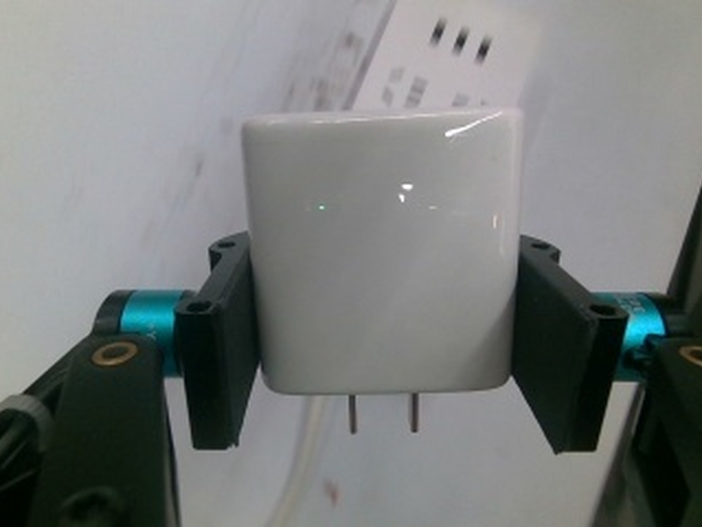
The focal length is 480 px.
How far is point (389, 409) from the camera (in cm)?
27.4
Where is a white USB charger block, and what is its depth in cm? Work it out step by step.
Location: (385, 189)
Opposite edges: (382, 114), (391, 392)
Apparent size = √((391 - 382)² + (392 - 114)²) = 278 px
Physical size ≈ 5.4 cm
Depth = focal length · physical size / apparent size = 480 · 5.4 / 278 = 9.3 cm
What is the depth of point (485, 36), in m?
0.28
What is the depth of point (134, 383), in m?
0.06
